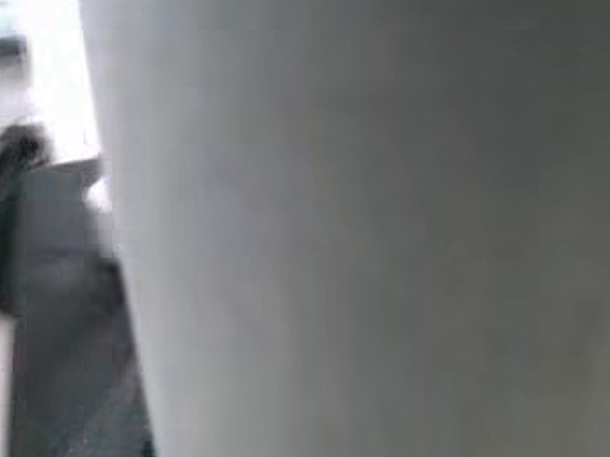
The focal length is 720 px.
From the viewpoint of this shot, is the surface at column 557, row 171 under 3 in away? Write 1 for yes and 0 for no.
1

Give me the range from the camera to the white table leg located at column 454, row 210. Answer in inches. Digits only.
1.8

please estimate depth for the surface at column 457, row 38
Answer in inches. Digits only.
1.6

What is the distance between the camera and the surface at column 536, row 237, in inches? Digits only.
1.8

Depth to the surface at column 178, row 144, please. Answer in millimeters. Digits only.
49

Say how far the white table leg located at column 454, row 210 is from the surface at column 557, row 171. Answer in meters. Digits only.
0.007

